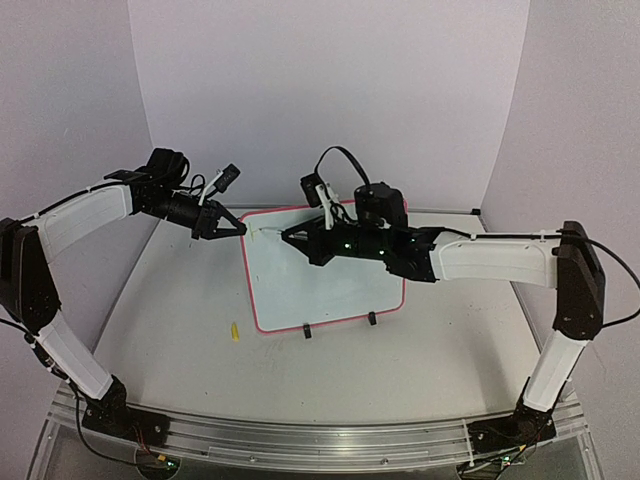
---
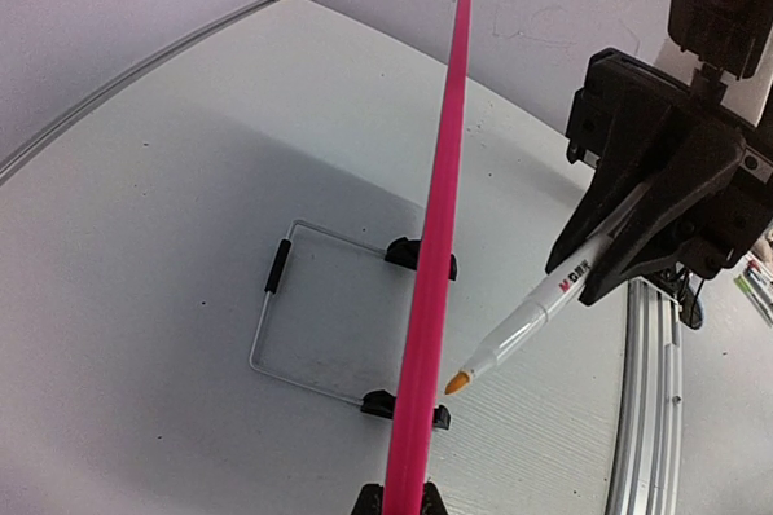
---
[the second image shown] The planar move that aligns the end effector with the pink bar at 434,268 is 1 cm right and 5 cm up.
